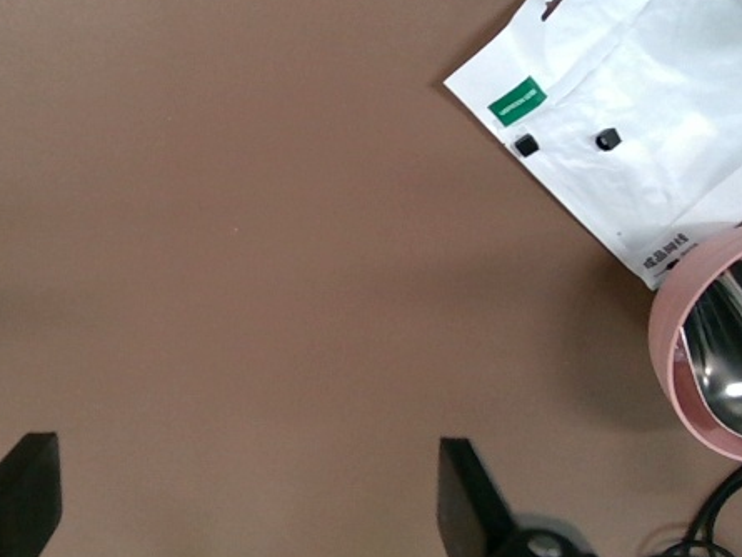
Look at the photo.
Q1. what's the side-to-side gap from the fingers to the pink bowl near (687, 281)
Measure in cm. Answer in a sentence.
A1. It's 31.0 cm to the right.

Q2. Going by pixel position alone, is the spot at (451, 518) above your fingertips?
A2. No.

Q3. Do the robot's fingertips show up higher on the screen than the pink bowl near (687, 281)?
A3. No.

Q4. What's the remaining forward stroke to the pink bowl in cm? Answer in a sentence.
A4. It's 31.9 cm.

